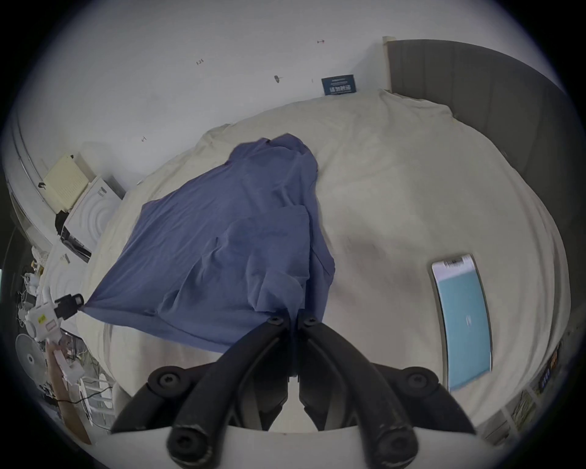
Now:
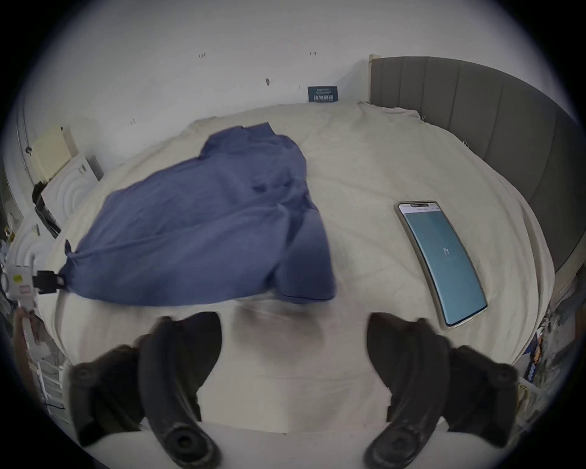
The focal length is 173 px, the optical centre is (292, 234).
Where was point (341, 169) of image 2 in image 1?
[374, 213]
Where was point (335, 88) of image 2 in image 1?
[351, 77]
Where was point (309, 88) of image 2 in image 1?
[324, 80]
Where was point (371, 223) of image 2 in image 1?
[402, 293]
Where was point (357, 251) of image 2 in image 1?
[384, 327]
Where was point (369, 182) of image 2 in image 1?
[404, 232]
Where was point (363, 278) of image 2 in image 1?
[385, 354]
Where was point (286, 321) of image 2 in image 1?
hidden
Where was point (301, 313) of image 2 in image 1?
hidden
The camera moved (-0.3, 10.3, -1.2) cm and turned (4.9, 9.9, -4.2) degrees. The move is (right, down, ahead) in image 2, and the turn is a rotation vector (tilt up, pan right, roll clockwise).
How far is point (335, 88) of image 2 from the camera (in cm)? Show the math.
Match in image 1: (351, 77)
Lens distortion: too large to triangulate
Depth ≈ 76.3 cm
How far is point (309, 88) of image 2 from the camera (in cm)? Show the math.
Match in image 1: (324, 80)
Lens distortion: too large to triangulate
Depth ≈ 76.4 cm
